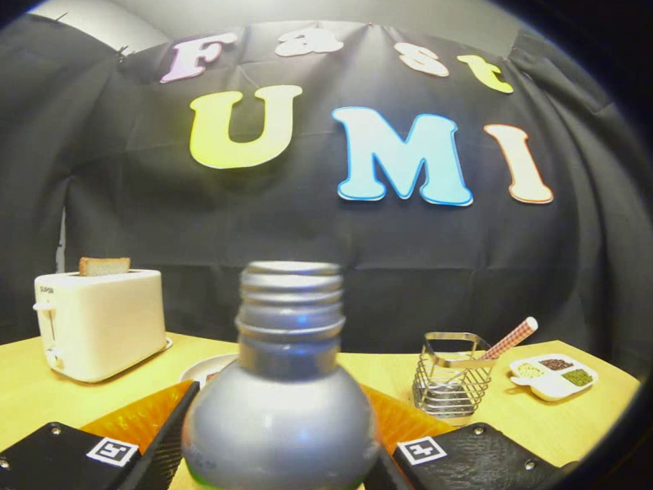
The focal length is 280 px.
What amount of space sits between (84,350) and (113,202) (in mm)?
602

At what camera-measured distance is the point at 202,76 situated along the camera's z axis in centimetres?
68.0

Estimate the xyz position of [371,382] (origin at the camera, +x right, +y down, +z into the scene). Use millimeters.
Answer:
(69, 203, 321)

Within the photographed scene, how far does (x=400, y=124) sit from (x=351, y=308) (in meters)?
0.531

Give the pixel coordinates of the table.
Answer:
(1, 387)

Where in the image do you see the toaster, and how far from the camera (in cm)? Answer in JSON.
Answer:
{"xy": [99, 323], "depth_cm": 24.8}

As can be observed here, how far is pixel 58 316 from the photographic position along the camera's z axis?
0.690 ft

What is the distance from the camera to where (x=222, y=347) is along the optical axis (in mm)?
428

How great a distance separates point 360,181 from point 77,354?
635 mm

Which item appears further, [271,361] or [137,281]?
[137,281]

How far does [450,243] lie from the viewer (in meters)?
0.589

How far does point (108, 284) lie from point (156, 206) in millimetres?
415

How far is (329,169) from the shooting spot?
0.615m

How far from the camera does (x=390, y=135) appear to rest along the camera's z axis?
24.69 inches

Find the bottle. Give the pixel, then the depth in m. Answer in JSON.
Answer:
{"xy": [279, 417], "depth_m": 0.059}

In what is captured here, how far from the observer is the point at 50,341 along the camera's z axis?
0.670ft

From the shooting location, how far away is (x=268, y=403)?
0.063 metres

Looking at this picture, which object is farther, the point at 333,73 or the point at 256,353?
the point at 333,73

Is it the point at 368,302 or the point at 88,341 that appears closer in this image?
the point at 88,341

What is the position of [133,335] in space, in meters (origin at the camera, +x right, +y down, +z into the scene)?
(-0.278, 0.148, 0.311)
